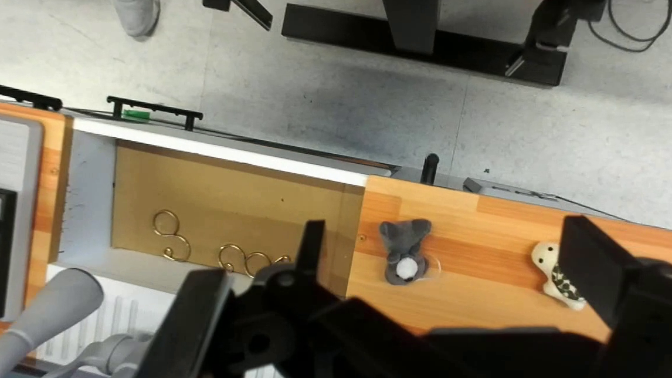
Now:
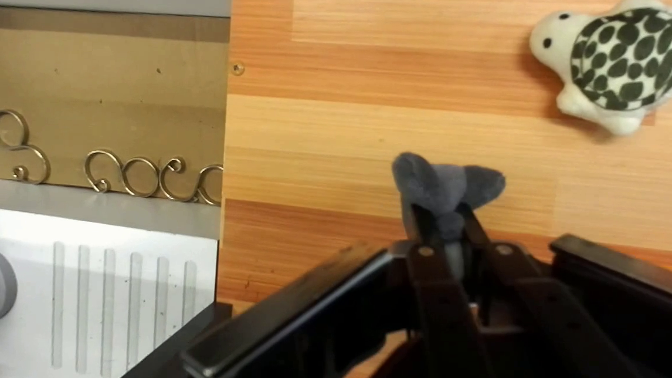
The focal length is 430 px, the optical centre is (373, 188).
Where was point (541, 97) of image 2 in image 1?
[534, 279]
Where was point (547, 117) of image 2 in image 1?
[538, 290]
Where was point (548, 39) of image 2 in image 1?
[541, 259]
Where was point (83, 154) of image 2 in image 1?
[217, 245]
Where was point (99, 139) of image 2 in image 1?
[231, 237]
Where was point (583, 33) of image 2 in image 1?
[558, 262]
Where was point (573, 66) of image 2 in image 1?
[553, 275]
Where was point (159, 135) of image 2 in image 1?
[275, 240]
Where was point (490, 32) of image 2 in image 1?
[510, 240]
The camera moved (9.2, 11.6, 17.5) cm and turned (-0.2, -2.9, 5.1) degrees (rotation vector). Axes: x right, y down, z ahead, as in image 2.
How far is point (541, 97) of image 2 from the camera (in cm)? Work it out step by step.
In image 1: (534, 279)
Lens distortion: small
Without the rotation = (534, 279) rotated by (0.2, 2.9, -5.1) degrees = (567, 263)
Disparity in y = 263 - 97 = 166 px
Pixels from centre = 263 - 188 = 75 px
Depth = (focal length × move down - pixels from centre × move ahead) / disparity = (430 × 11.6 - 75 × 17.5) / 166 = (4988 - 1312.5) / 166 = 3675.5 / 166 = 22.1 cm
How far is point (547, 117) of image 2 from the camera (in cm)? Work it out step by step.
In image 1: (538, 290)
Lens distortion: small
Without the rotation = (538, 290) rotated by (0.2, 2.9, -5.1) degrees = (572, 274)
Disparity in y = 274 - 117 = 157 px
Pixels from centre = 274 - 188 = 86 px
Depth = (focal length × move down - pixels from centre × move ahead) / disparity = (430 × 11.6 - 86 × 17.5) / 157 = (4988 - 1505) / 157 = 3483 / 157 = 22.2 cm
